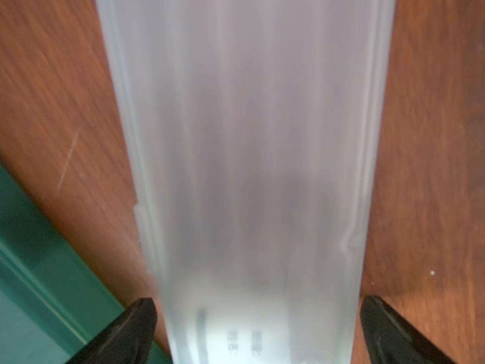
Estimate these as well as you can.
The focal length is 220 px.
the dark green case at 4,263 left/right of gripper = left
